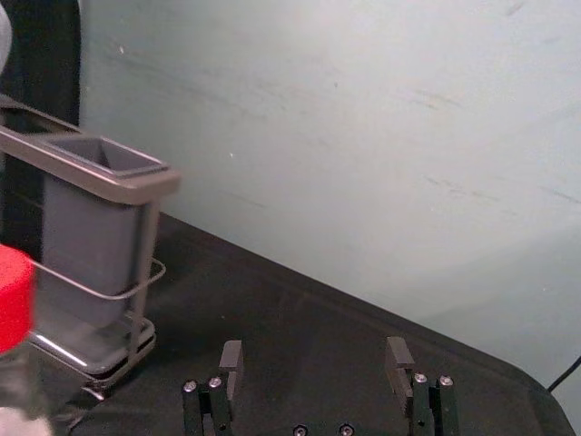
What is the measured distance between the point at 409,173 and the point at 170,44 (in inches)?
22.71

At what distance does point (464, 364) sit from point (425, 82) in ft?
1.571

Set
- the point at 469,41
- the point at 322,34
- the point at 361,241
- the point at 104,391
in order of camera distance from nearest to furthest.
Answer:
the point at 104,391, the point at 469,41, the point at 322,34, the point at 361,241

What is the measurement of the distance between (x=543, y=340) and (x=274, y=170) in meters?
0.649

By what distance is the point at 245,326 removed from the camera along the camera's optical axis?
0.369m

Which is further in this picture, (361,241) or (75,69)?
(75,69)

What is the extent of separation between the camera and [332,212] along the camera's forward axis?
2.524 feet

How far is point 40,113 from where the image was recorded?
0.281 m

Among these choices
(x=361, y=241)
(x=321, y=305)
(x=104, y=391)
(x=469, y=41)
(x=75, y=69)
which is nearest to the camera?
(x=104, y=391)

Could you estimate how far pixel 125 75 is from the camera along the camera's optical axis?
2.701 feet

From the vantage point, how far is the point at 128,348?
0.895 ft

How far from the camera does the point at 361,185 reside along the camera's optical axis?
73.5cm

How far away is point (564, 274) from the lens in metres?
0.666

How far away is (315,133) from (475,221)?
358 mm

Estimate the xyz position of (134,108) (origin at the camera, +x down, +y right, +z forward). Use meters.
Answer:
(-0.261, -0.367, 0.840)

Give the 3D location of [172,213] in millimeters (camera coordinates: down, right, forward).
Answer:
(-15, -295, 891)

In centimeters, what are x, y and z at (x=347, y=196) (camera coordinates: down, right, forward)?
(-4.7, 12.0, 75.0)

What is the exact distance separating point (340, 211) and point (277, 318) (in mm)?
408

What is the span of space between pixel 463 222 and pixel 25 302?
2.372 feet

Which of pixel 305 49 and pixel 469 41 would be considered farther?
pixel 305 49

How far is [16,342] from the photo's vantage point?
0.104 metres

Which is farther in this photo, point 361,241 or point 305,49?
point 361,241

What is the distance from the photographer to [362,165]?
2.372ft
